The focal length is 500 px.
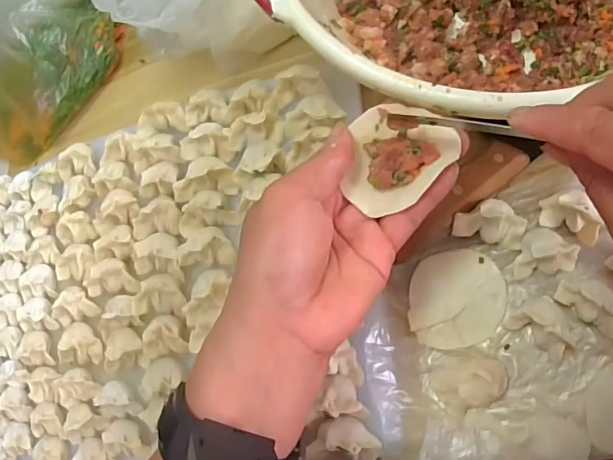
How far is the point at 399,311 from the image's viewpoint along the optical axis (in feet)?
1.08

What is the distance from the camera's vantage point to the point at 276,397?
0.758 feet

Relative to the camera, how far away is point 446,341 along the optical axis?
322mm

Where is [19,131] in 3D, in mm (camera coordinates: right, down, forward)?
(-340, -120, 508)

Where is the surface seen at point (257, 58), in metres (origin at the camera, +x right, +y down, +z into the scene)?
(-0.051, -0.156, 0.445)

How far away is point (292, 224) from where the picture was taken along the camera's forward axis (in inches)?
9.06

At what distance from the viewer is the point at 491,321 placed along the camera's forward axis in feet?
1.04

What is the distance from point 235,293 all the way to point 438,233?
6.33 inches

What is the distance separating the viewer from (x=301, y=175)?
24.6cm

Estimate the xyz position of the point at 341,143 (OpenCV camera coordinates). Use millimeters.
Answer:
(17, -45, 261)

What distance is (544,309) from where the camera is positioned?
0.29 meters

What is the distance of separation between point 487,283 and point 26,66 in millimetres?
506

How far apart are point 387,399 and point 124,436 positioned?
209 millimetres

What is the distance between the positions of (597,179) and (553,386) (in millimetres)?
171

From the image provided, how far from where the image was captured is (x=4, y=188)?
47.8 centimetres

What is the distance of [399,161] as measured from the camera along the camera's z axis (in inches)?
10.13
